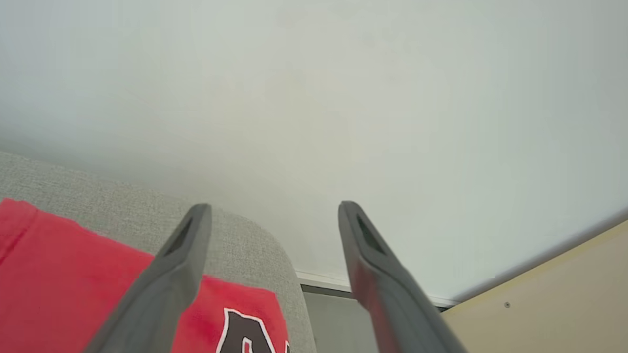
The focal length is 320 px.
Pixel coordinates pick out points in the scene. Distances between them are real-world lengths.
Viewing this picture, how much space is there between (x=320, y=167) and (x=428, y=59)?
0.572ft

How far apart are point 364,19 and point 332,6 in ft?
0.117

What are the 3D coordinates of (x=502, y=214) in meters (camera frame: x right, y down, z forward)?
(0.355, 0.074, 0.626)

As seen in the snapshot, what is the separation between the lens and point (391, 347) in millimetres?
68

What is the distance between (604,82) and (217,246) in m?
0.544

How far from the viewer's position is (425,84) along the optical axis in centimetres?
38.6

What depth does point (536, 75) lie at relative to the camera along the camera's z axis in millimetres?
425

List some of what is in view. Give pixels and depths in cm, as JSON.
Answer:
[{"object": "folded red jersey garment", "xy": [31, 283], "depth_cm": 13.8}]

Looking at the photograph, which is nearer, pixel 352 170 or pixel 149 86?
pixel 149 86

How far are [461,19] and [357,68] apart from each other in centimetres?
11.3

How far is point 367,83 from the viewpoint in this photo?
367 millimetres

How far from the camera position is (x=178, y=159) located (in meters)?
0.378

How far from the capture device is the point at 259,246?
321mm

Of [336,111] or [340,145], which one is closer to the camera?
[336,111]

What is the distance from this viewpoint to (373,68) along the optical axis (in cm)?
35.8

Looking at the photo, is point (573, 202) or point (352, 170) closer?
point (352, 170)

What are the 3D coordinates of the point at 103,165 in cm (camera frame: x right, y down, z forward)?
(-25.0, -1.4, 35.9)

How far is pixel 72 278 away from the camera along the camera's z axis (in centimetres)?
15.4
